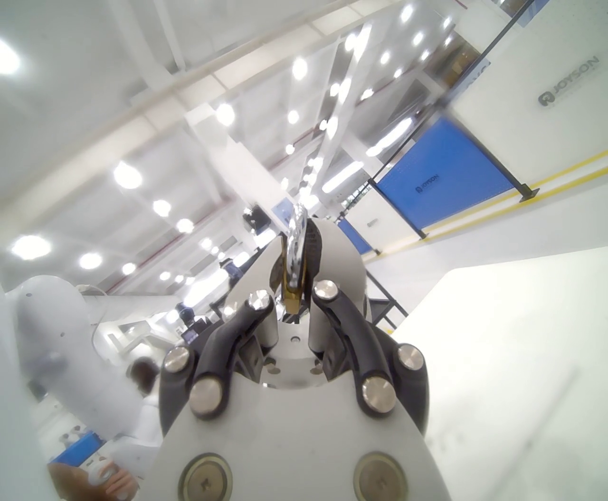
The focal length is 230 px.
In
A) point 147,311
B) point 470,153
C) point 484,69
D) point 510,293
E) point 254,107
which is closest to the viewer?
point 510,293

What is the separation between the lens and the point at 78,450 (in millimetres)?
1511

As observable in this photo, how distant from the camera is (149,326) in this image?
5603mm

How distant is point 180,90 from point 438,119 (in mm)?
3127

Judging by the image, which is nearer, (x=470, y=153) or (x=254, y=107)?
(x=470, y=153)

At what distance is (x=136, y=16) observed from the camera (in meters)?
2.238

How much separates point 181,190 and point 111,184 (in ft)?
3.992

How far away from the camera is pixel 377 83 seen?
521.1 centimetres

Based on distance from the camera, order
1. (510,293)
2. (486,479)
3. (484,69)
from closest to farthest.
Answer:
(486,479)
(510,293)
(484,69)

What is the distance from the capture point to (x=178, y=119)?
286.2cm

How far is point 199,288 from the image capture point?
6379mm

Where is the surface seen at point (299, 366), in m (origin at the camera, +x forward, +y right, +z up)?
(0.194, 0.000, -0.105)

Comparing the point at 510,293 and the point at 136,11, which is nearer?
the point at 510,293

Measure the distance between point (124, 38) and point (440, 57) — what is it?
6107mm

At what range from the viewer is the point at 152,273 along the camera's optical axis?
18.077 feet

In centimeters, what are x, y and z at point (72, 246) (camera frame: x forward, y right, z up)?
(359.1, -371.2, -5.3)

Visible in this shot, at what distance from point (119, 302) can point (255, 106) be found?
16.138ft

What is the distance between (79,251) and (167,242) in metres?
1.716

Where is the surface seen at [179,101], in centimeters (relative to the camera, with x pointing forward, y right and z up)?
(289.9, -154.7, 185.8)

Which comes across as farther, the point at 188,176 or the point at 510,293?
the point at 188,176

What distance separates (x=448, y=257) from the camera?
90.77 inches

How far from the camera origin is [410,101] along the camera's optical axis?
5.902 meters

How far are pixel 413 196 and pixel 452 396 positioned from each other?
122.87 inches
